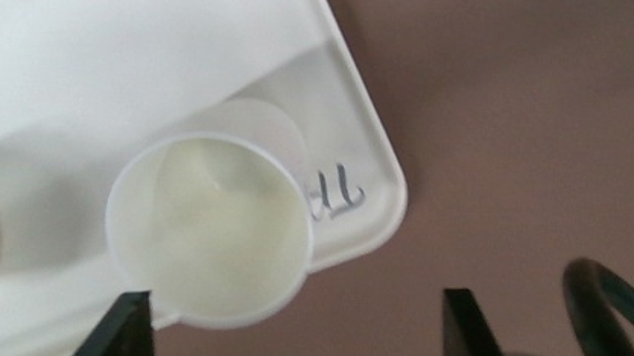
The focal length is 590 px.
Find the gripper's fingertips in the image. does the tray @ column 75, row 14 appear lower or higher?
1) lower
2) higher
2) higher

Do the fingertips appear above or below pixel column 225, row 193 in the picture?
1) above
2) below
2) below

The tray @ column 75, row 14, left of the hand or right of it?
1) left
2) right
1) left

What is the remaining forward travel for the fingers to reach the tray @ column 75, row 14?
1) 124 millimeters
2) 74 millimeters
1) 124 millimeters

